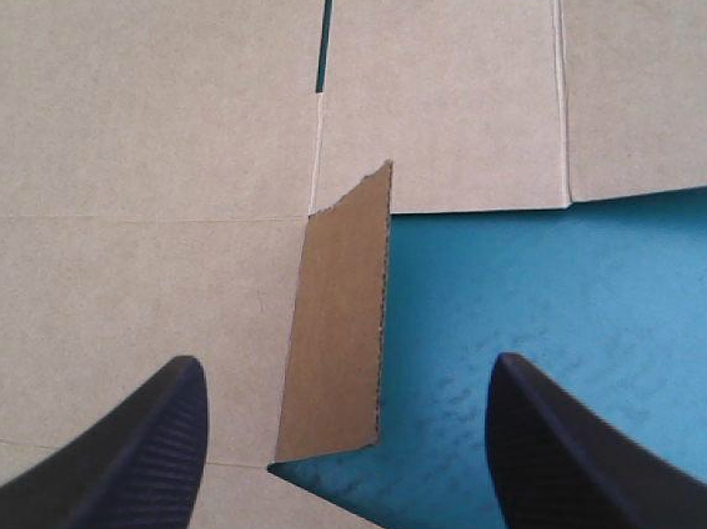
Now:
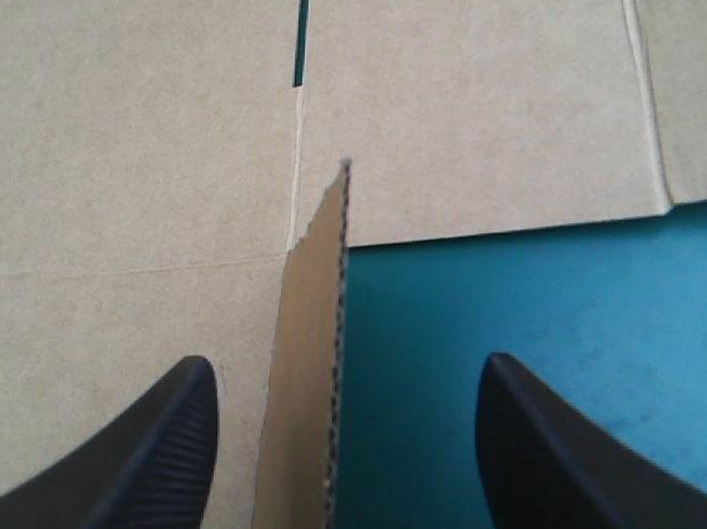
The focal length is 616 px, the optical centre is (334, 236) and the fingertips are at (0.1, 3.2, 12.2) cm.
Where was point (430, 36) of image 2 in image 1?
[421, 67]
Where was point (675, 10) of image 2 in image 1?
[587, 73]
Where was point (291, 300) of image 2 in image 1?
[317, 251]
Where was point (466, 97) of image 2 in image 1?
[444, 116]
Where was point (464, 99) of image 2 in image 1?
[442, 117]
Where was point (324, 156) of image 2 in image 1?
[338, 147]
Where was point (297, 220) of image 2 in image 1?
[317, 192]
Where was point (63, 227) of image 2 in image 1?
[122, 182]
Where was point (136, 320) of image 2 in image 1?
[189, 256]
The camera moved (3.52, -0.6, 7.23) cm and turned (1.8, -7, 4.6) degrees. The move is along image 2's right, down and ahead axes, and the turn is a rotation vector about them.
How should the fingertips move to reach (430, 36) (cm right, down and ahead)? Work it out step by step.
Match in image 1: (421, 67)
Lens distortion: small
Corrected for the turn = (421, 67) rotated by (-1.8, 7, -4.6) degrees = (485, 74)
Shift in x = 485 - 430 = 55 px
Pixels from centre = 485 - 334 = 151 px
Depth = (focal length * move right - pixels from centre * move ahead) / shift = (616 * 3.52 - 151 * 7.23) / 55 = (2168.32 - 1091.73) / 55 = 1076.59 / 55 = 19.6 cm
Right of the camera = (x - centre x) * depth / focal length = (430 - 334) * 19.6 / 616 = 3.1 cm
Down from the camera = (y - centre y) * depth / focal length = (36 - 236) * 19.6 / 616 = -6.4 cm
Offset = (right, down, depth) - fingertips = (3.1, -6.4, 19.6) - (0.1, 3.2, 12.2) = (3.0, -9.6, 7.4) cm
Between the fingers? no
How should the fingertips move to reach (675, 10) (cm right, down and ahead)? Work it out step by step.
Match in image 1: (587, 73)
Lens distortion: small
Corrected for the turn = (587, 73) rotated by (-1.8, 7, -4.6) degrees = (663, 61)
Shift in y = 61 - 10 = 51 px
Pixels from centre = 61 - 236 = -175 px
Depth = (focal length * move down - pixels from centre * move ahead) / shift = (616 * (-0.6) - (-175) * 7.23) / 51 = (-369.6 - (-1265.25)) / 51 = 895.65 / 51 = 17.6 cm
Right of the camera ≈ 9.6 cm
Down from the camera ≈ -6.4 cm
Offset = (right, down, depth) - fingertips = (9.6, -6.4, 17.6) - (0.1, 3.2, 12.2) = (9.5, -9.6, 5.4) cm
Between the fingers? no
